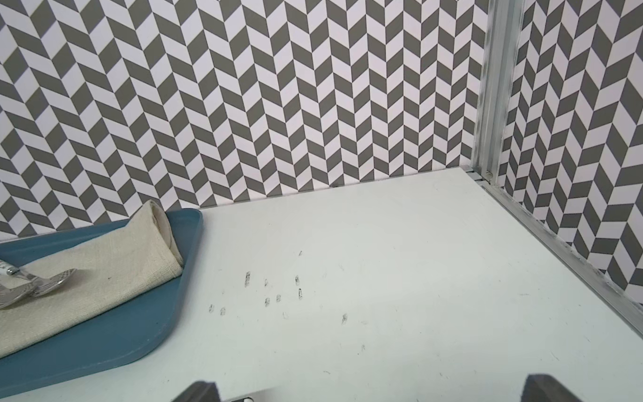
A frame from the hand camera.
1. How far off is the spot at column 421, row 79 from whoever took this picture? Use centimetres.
45.5 centimetres
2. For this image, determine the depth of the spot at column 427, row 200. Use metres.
0.403 metres
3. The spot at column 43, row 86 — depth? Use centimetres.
40.8 centimetres
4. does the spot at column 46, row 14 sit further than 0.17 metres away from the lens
yes
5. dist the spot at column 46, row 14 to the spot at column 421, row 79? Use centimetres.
45.9 centimetres
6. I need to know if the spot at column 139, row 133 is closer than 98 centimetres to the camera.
yes
